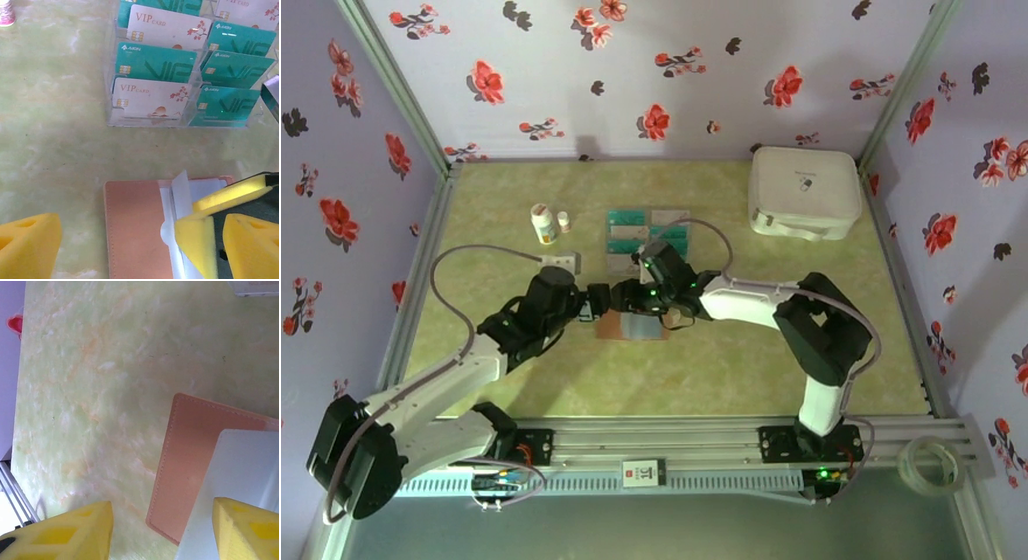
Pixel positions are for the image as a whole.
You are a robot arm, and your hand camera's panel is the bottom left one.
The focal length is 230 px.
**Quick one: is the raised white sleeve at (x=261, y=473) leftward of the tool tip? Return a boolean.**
false

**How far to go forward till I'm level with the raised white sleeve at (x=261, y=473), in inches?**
1.0 in

